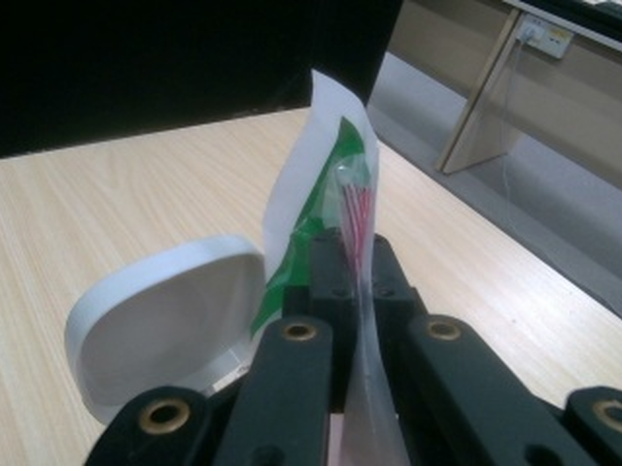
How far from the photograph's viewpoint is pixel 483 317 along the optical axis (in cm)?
39.1

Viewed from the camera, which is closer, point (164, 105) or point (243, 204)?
point (243, 204)

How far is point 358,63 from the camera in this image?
1.09 meters

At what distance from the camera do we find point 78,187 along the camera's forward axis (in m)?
0.40

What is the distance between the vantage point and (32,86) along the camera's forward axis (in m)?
0.56

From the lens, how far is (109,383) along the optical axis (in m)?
0.14

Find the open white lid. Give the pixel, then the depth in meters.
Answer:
(166, 321), 0.143 meters

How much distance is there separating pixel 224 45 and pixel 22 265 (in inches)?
21.28

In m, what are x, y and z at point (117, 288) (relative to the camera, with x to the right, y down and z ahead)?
(-0.056, 0.016, 0.120)

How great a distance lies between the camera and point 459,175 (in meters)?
1.87

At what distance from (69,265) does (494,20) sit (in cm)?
153.8

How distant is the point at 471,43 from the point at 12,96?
4.721 feet

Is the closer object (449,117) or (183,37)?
(183,37)

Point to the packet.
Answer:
[321, 164]

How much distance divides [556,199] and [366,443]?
2.16 metres

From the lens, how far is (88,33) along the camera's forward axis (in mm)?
563

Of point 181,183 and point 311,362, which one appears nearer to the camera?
point 311,362

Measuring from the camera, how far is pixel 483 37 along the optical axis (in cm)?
146.2

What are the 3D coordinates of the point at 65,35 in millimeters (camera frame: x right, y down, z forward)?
(-323, -259, 545)
